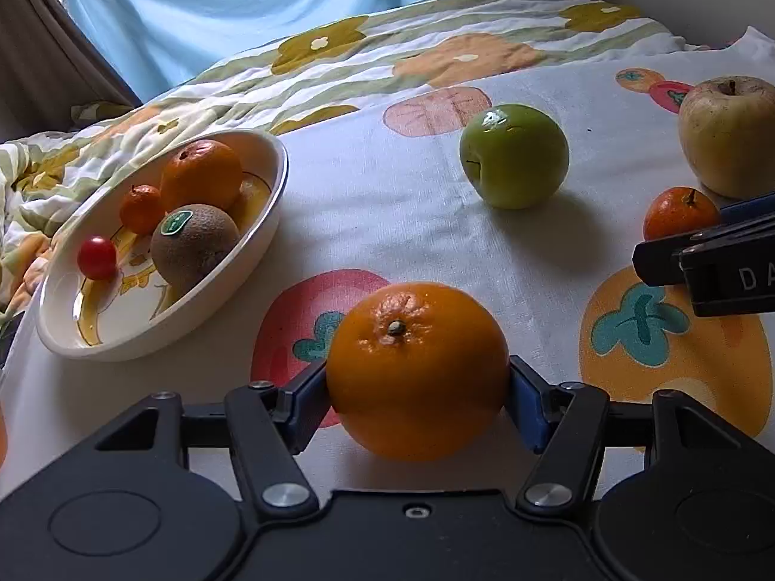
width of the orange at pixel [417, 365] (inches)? Around 2.1 inches
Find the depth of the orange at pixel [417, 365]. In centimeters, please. Around 11.8 centimeters
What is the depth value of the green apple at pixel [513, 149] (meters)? Around 0.199 meters
